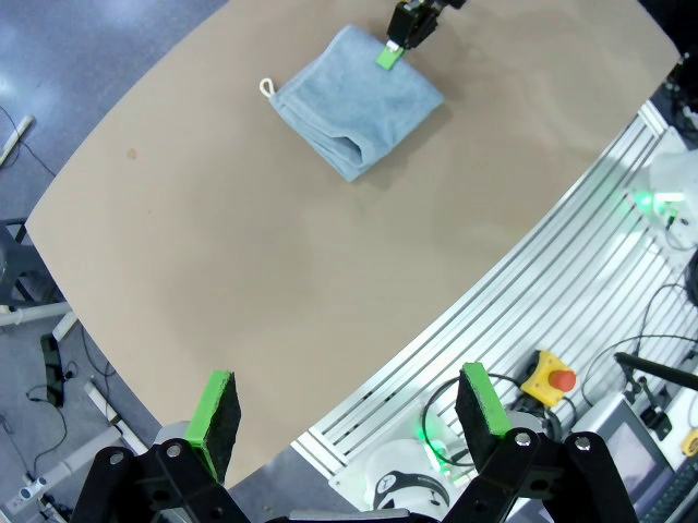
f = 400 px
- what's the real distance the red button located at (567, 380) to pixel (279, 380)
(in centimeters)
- 46.4 centimeters
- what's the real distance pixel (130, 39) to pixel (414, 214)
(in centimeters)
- 173.1 centimeters
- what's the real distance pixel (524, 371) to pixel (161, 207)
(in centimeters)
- 68.4 centimeters
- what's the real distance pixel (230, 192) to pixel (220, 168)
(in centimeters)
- 4.0 centimeters
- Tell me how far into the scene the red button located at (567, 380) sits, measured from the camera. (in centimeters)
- 57.1 centimeters
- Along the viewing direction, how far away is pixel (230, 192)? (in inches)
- 21.4 inches
